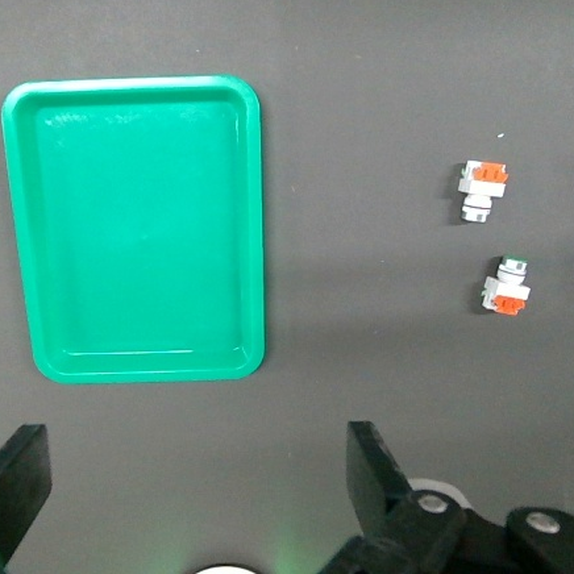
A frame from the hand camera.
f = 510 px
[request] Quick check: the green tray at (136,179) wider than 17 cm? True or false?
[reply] True.
